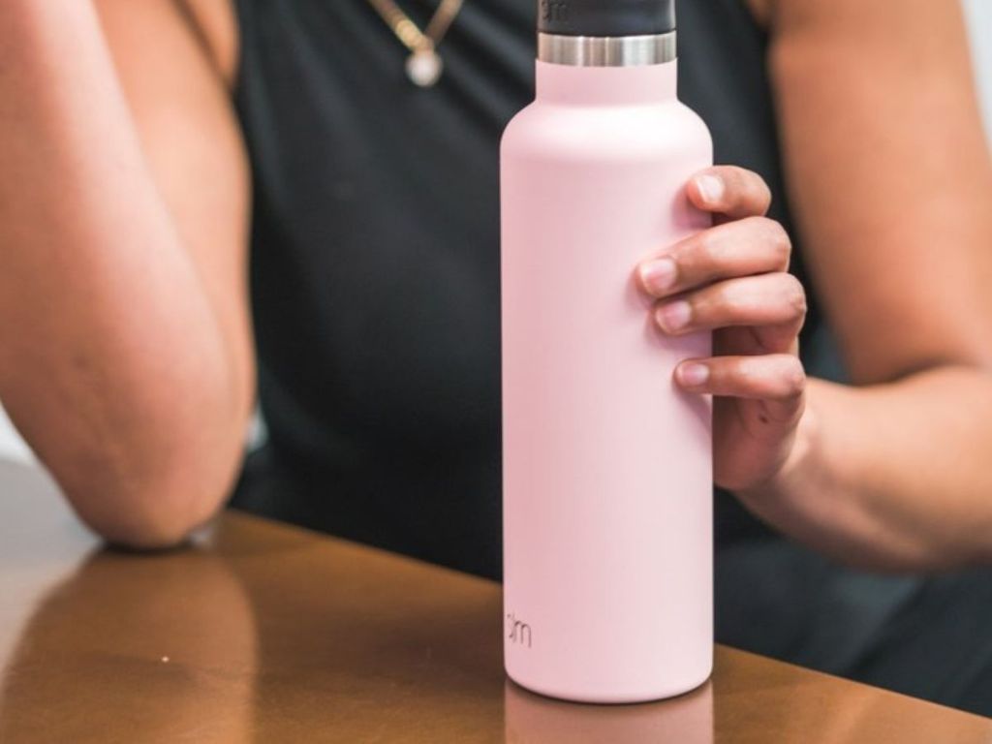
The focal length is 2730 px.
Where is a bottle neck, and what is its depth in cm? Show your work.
Location: (607, 84)
Edge pixels: (537, 84), (676, 83)
Apparent size = √((676 - 537)² + (84 - 83)²) = 139 px
Actual size ≈ 4.8 cm
Distance = focal length × actual size / apparent size = 2730 × 4.8 / 139 = 94.3 cm
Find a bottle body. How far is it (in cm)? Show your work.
Location: (601, 394)
Edge pixels: (595, 72), (610, 701)
Apparent size = √((610 - 595)² + (701 - 72)²) = 629 px
Actual size ≈ 22.2 cm
Distance = focal length × actual size / apparent size = 2730 × 22.2 / 629 = 96.4 cm
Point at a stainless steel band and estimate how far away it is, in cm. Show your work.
Location: (606, 49)
Edge pixels: (538, 49), (674, 49)
Apparent size = 674 - 538 = 136 px
Actual size ≈ 4.7 cm
Distance = focal length × actual size / apparent size = 2730 × 4.7 / 136 = 94.3 cm
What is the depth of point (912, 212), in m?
1.263
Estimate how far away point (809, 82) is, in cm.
130.9
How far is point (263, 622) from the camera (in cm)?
110.3
